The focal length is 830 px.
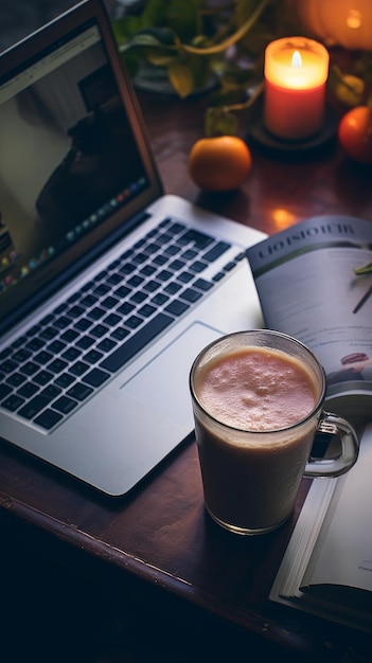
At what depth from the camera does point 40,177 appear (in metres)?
0.96

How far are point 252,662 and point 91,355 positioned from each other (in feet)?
1.41

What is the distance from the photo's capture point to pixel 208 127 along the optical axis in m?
1.15

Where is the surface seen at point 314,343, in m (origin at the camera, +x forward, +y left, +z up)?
(0.83, -0.13, -0.01)

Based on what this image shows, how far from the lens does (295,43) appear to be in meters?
1.15

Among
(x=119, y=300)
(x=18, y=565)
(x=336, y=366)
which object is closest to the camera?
(x=336, y=366)

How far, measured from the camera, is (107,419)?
2.78ft

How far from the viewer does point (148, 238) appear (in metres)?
1.06

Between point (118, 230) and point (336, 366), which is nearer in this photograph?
point (336, 366)

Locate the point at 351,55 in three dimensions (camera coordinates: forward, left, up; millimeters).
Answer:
(1314, -263, 439)

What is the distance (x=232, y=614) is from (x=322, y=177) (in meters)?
0.66

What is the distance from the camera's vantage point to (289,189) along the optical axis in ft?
3.76

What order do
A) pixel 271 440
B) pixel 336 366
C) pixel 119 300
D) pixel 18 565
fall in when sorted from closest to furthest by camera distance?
1. pixel 271 440
2. pixel 336 366
3. pixel 119 300
4. pixel 18 565

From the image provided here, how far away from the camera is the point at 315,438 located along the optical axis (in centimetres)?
81

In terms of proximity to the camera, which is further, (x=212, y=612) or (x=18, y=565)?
(x=18, y=565)

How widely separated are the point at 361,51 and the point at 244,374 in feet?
2.62

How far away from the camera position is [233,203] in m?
1.12

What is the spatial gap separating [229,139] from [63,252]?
0.92 ft

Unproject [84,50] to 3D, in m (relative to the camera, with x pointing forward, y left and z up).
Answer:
(0.96, 0.12, 0.33)

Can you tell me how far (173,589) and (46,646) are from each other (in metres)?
0.48

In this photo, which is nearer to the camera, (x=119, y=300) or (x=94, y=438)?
(x=94, y=438)

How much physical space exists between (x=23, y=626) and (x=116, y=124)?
690 millimetres

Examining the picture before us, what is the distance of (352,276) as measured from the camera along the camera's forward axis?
90 cm
